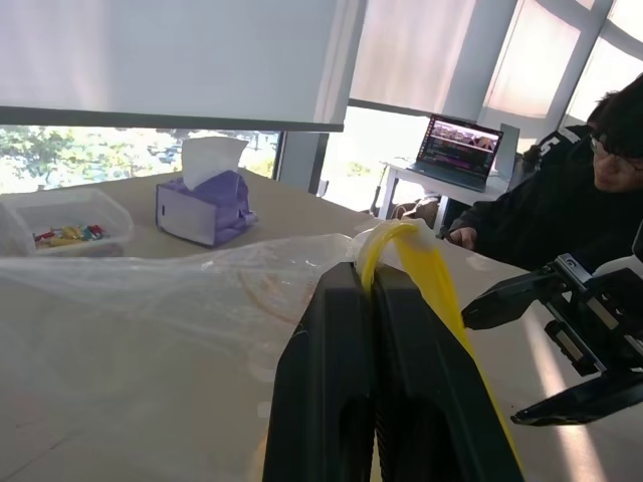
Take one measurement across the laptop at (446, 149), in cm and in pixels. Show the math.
Physical size ≈ 28.7 cm
Edge pixels: (421, 142), (492, 162)
Size in the image = √((492 - 421)² + (162 - 142)²) = 74 px
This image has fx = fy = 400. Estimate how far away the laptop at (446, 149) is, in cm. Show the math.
Depth = focal length · physical size / size in the image = 400 · 28.7 / 74 = 155.1 cm
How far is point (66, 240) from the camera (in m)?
0.425
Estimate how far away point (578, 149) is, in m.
1.002
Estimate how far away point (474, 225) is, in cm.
110.1
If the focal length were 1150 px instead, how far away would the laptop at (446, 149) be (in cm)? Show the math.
Depth = focal length · physical size / size in the image = 1150 · 28.7 / 74 = 446.0 cm
